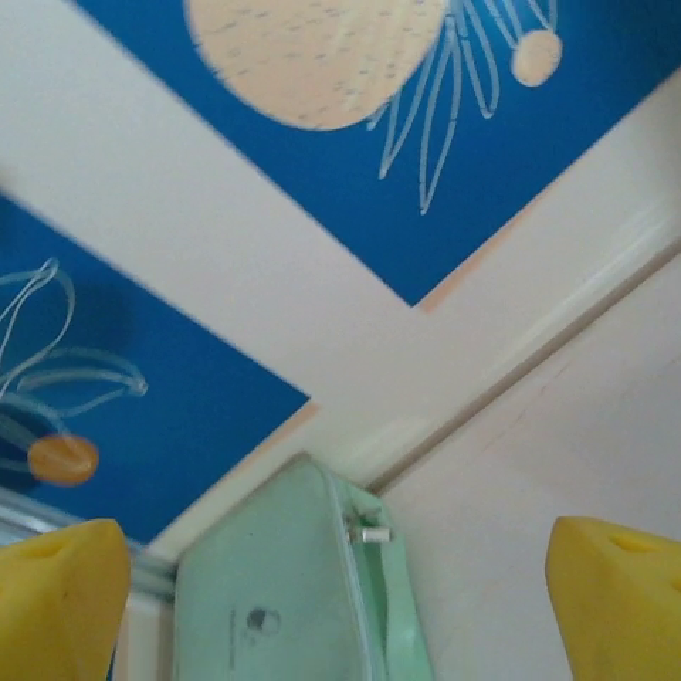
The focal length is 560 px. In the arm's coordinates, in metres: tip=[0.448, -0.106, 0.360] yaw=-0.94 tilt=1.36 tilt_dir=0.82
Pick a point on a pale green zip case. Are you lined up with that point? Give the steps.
Pale green zip case: pixel (284, 596)
Where the gripper would land if it went straight down: right of the picture
Gap right in the picture ≈ -0.287 m
Gap up in the picture ≈ 0.154 m
Picture right, in the arm's axes = (cos(yaw), sin(yaw)) = (cos(-0.94), sin(-0.94)) = (0.590, -0.808)
Picture up, in the arm's axes = (-sin(yaw), cos(yaw)) = (0.808, 0.590)
Move = gap right * picture right + gap up * picture up = -0.287 * (0.590, -0.808) + 0.154 * (0.808, 0.590) = (-0.045, 0.323) m
Goal = tip + move = (0.448, -0.106) + (-0.045, 0.323) = (0.403, 0.217) m
Length of the move = sqrt((-0.045)^2 + 0.323^2) = 0.326 m
Lined up (within 0.02 m)? 0.326 >= 0.02, so no
